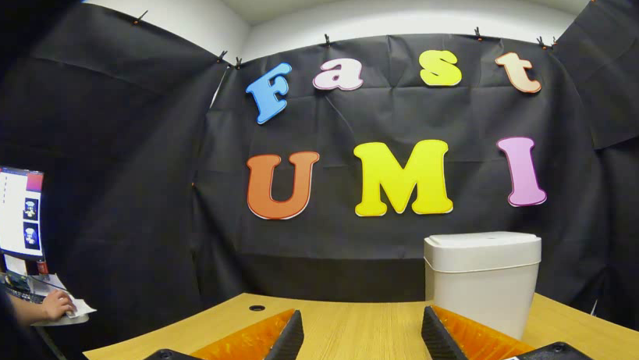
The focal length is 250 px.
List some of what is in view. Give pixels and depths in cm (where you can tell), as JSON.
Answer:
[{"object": "monitor", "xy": [15, 213]}, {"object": "white garbage bin", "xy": [482, 279], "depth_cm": 26.1}]

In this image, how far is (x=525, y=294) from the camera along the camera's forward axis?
232 mm

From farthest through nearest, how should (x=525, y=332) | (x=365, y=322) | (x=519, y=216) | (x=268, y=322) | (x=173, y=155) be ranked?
(x=173, y=155)
(x=519, y=216)
(x=365, y=322)
(x=525, y=332)
(x=268, y=322)

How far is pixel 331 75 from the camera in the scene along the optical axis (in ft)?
3.296

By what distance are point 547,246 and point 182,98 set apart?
5.192ft

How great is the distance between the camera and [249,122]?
1.026 meters

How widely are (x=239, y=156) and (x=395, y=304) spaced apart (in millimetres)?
839

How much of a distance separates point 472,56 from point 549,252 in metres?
1.015

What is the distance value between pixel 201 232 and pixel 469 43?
1559 millimetres

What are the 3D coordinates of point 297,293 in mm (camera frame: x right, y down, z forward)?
(-88, 434, 774)

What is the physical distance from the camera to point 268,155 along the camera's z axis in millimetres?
957

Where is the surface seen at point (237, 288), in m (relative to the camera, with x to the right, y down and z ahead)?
(-0.336, 0.459, 0.848)

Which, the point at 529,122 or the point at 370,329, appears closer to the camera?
the point at 370,329

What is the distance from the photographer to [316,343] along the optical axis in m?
0.422

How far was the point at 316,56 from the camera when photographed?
1068 millimetres

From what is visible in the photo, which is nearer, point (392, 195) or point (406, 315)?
point (406, 315)

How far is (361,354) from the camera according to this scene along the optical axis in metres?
0.365

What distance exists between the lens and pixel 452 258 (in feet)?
0.945
